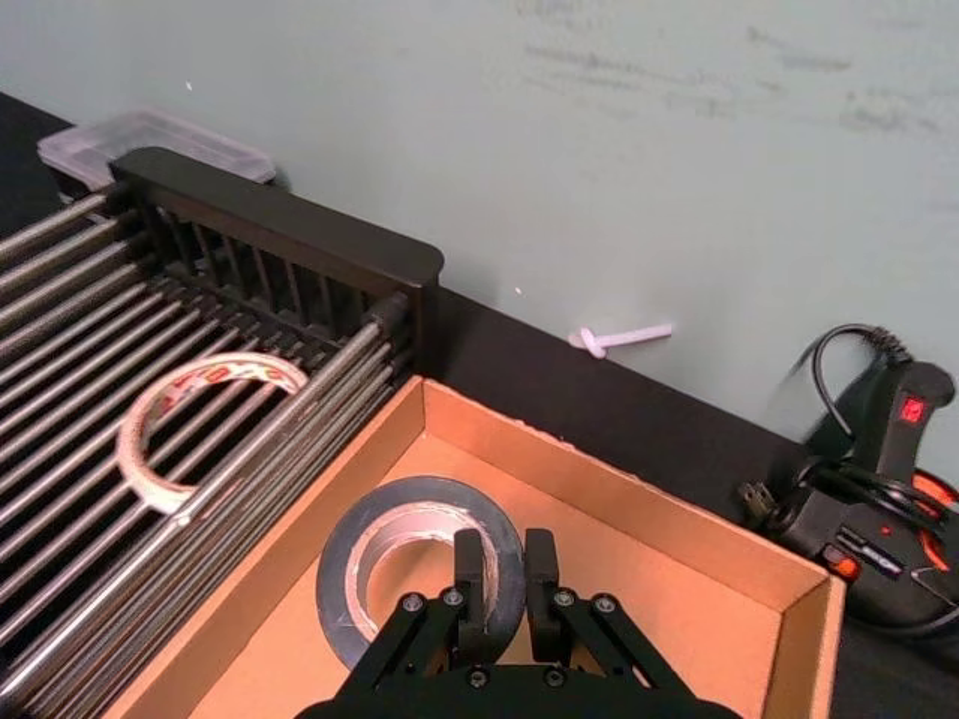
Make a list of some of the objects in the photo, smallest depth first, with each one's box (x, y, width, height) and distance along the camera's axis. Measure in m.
1. brown cardboard box: [108, 379, 736, 340], 0.251 m
2. white tape roll: [115, 352, 192, 162], 0.303 m
3. white plastic peg: [568, 324, 105, 36], 0.363 m
4. clear plastic container: [37, 109, 239, 89], 0.422 m

